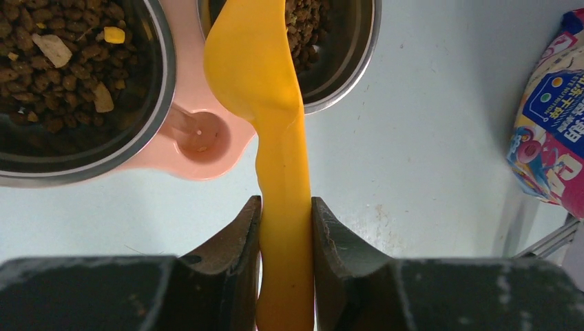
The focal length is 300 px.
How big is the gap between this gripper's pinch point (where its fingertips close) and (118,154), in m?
0.10

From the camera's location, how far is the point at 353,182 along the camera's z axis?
0.34 metres

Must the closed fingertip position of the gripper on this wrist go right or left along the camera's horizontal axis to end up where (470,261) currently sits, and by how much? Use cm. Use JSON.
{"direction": "right", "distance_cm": 2.3}

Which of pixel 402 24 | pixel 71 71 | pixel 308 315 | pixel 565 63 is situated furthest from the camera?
pixel 565 63

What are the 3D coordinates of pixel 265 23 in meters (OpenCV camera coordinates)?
(-0.013, -0.063, 0.130)

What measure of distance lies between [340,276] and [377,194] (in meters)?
0.32

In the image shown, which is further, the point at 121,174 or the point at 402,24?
the point at 402,24

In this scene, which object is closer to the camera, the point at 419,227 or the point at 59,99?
the point at 59,99

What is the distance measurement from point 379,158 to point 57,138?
0.963ft

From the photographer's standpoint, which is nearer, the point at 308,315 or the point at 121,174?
the point at 308,315

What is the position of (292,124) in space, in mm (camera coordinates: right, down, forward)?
(-1, -18, 129)

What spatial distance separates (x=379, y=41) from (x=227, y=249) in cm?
27.5

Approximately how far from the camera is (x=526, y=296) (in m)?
0.03

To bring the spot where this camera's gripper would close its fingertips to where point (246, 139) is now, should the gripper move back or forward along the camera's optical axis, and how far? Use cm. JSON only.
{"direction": "forward", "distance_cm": 5.2}

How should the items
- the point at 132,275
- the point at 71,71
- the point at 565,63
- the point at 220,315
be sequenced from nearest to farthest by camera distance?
the point at 132,275, the point at 220,315, the point at 71,71, the point at 565,63

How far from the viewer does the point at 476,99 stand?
0.40m

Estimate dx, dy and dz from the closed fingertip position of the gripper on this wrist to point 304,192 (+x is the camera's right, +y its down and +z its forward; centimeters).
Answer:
(0.7, -0.7, -2.5)

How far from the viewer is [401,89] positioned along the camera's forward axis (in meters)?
0.32

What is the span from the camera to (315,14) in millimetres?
224

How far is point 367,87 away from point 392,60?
4.0 centimetres

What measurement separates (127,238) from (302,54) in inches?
8.00

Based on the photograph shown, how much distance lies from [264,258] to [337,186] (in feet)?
0.72

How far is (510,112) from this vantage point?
0.44 m

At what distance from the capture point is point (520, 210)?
1.889 ft

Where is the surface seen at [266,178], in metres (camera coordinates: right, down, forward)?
(-0.011, 0.005, 0.124)

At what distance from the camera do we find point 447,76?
354 millimetres

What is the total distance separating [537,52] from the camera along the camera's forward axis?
42.6cm
